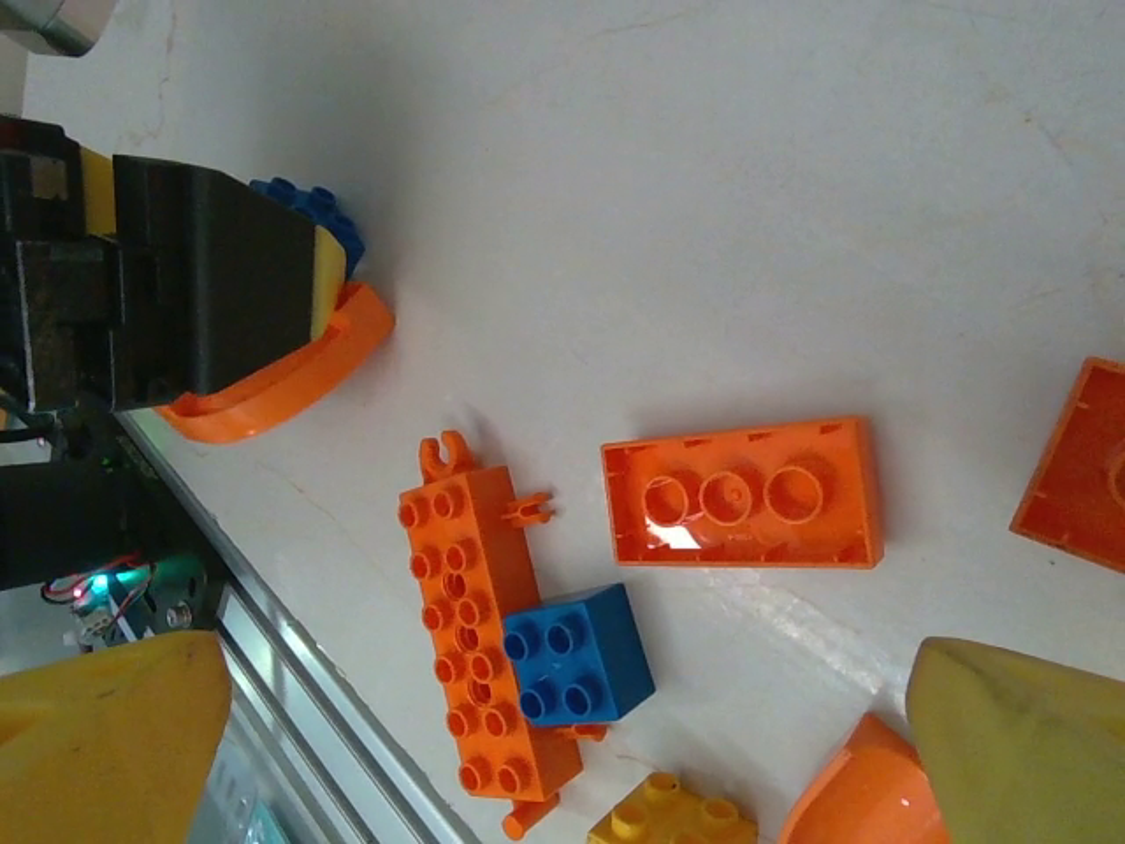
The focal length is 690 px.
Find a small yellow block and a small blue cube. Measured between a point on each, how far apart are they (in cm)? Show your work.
Small yellow block: pixel (661, 813), depth: about 17.3 cm
Small blue cube: pixel (575, 651), depth: about 18.1 cm
Difference in the image plane: about 4.4 cm
Depth difference = 18.1 - 17.3 = 0.8 cm
Total distance = sqrt(difference in the image plane^2 + depth difference^2) = sqrt(4.4^2 + 0.8^2) = 4.5 cm
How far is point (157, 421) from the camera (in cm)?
36.9
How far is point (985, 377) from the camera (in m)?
0.138
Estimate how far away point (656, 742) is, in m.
0.191
